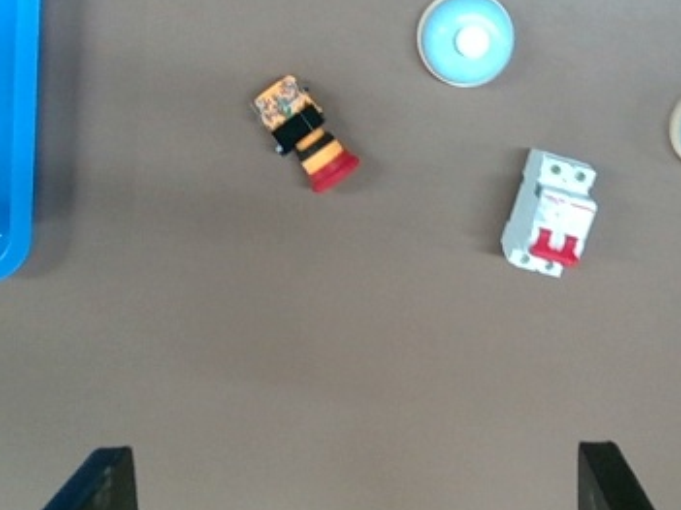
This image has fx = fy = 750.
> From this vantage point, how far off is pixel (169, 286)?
56.2 cm
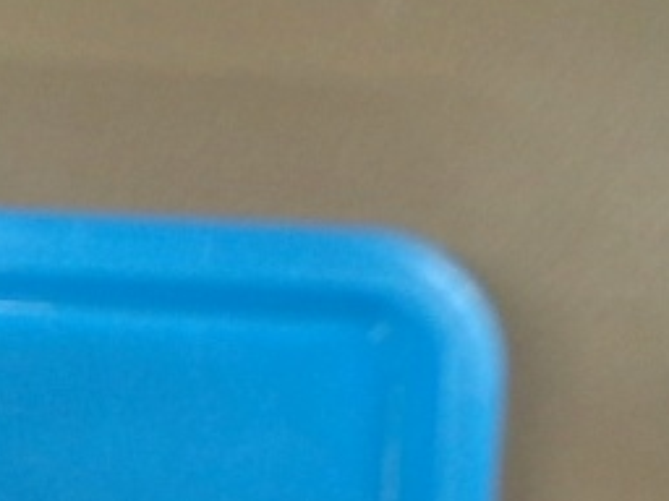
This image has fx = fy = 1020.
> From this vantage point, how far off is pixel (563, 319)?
27.9 cm
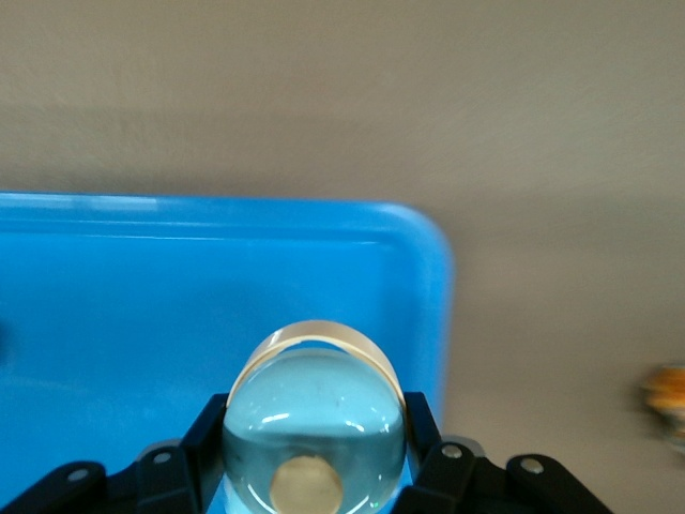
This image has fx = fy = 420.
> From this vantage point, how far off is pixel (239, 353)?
23.8 cm
